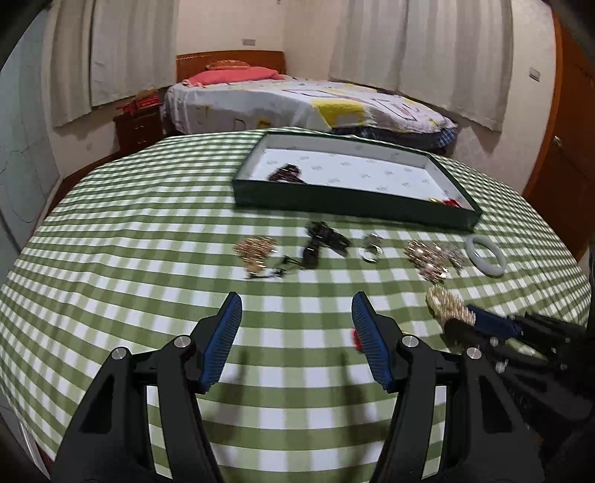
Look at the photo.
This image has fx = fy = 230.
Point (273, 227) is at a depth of 23.4 cm.
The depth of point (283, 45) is 212.5 cm.
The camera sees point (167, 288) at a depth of 16.7 cm.
